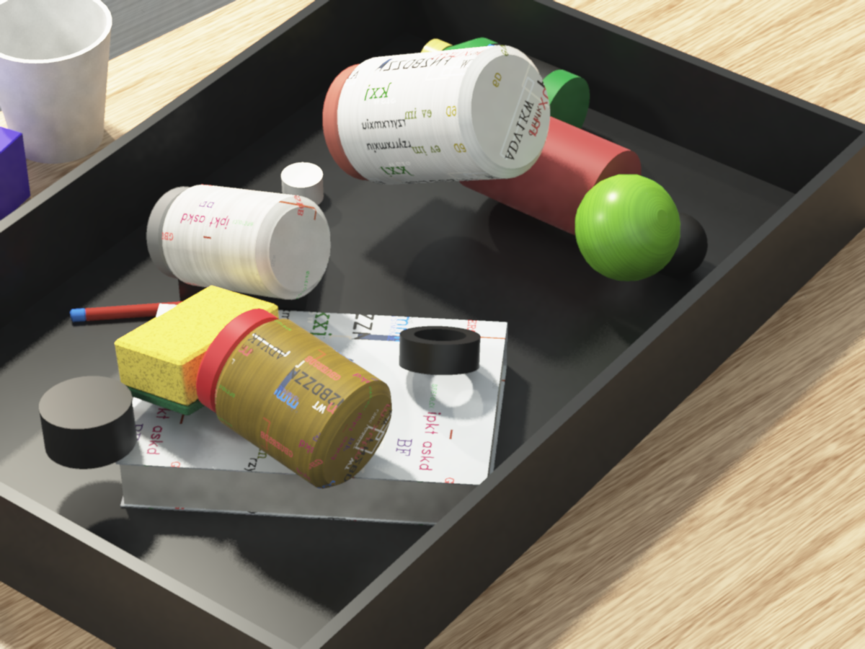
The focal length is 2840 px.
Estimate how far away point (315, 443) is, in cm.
161.6
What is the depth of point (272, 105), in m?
1.993
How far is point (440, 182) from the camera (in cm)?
195.2
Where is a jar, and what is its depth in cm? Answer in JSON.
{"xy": [295, 397], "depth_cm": 162.4}
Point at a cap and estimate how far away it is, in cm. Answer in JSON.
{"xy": [88, 422], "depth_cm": 166.3}
